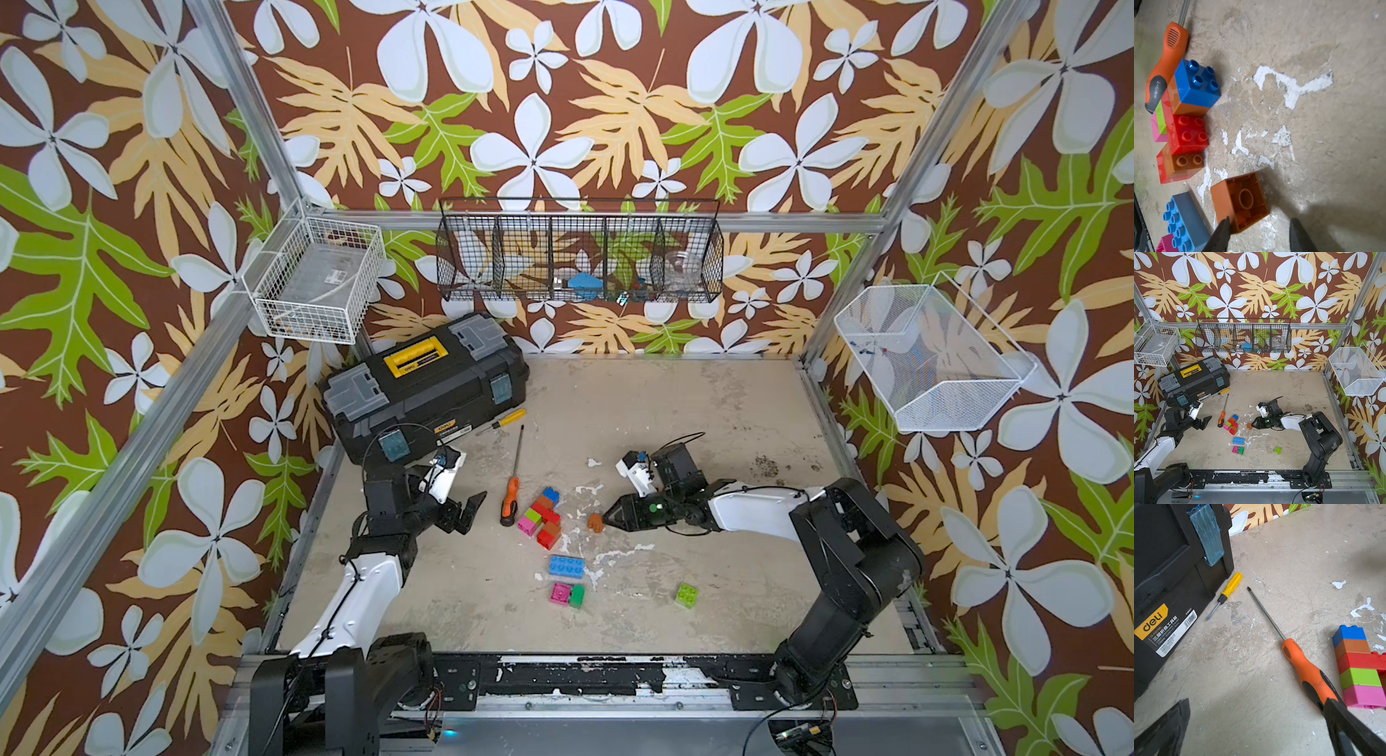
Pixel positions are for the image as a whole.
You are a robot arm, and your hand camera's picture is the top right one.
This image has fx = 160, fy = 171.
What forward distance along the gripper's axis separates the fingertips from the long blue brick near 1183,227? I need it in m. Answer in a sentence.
In the gripper's forward direction, the gap from the tips to the long blue brick near 1183,227 measures 0.045 m.
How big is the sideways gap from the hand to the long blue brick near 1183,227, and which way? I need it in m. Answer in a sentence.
Laterally, the long blue brick near 1183,227 lies away from the gripper tips by 0.079 m left.
